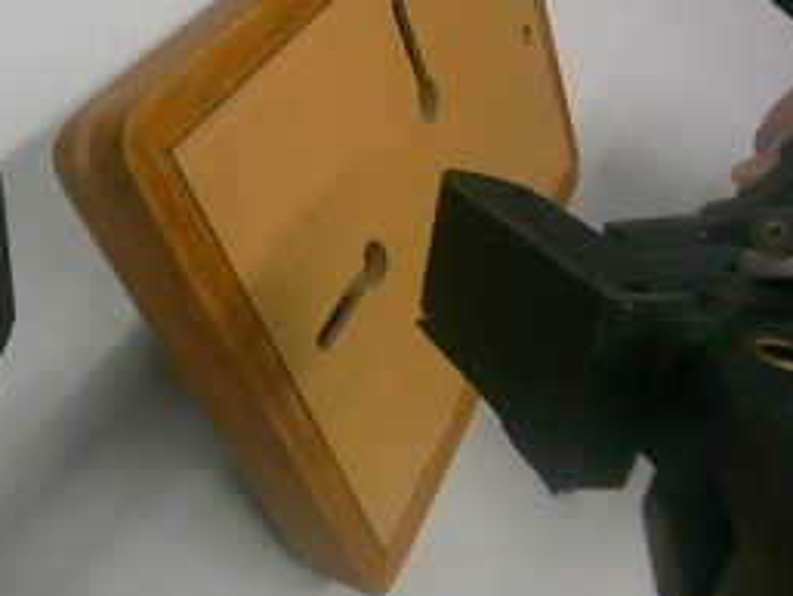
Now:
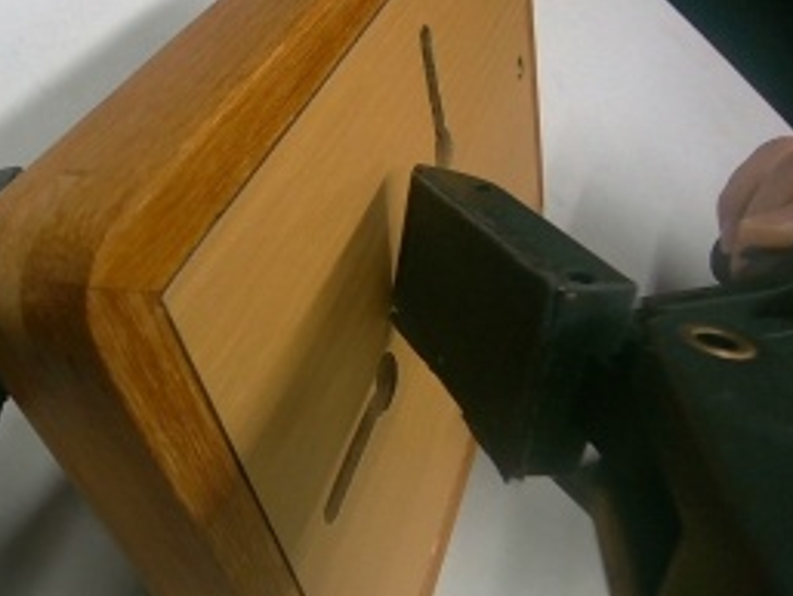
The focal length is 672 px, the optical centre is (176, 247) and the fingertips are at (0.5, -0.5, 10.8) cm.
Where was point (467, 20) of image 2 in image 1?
out of view
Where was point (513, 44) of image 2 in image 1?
[515, 14]
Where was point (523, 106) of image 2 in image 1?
[534, 67]
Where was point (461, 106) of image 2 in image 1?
[447, 61]
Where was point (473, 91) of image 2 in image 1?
[463, 49]
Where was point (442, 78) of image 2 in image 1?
[421, 38]
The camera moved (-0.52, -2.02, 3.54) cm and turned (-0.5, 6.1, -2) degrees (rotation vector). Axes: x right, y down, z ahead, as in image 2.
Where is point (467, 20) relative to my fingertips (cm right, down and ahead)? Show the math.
Match in image 1: out of view, so can't triangulate
Estimated depth ≈ 13.1 cm
Right of the camera = (x − centre x) × depth ÷ focal length = (467 − 176) × 13.1 ÷ 672 = 5.7 cm
Down from the camera = (y − centre y) × depth ÷ focal length = (20 − 247) × 13.1 ÷ 672 = -4.4 cm
Offset = (right, down, depth) − fingertips = (5.7, -4.4, 13.1) − (0.5, -0.5, 10.8) = (5.2, -3.9, 2.3) cm
Would closing now pinch that exact spot? no
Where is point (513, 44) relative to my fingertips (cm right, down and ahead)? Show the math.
Match in image 1: (515, 14)
Lens distortion: small
Without the rotation = (515, 14) rotated by (0.5, -6.1, 2) degrees = (438, 29)
Disparity in x = 438 − 513 = -75 px
Pixels from centre = 438 − 176 = 262 px
Depth = (focal length × move right − pixels from centre × move ahead) ÷ disparity = (672 × (-0.52) − 262 × 3.54) ÷ (-75) = (-349.44 − 927.48) ÷ (-75) = -1276.92 ÷ (-75) = 17.0 cm
Right of the camera = (x − centre x) × depth ÷ focal length = (513 − 176) × 17.0 ÷ 672 = 8.5 cm
Down from the camera = (y − centre y) × depth ÷ focal length = (44 − 247) × 17.0 ÷ 672 = -5.1 cm
Offset = (right, down, depth) − fingertips = (8.5, -5.1, 17.0) − (0.5, -0.5, 10.8) = (8.0, -4.6, 6.2) cm
Would closing now pinch that exact spot? no
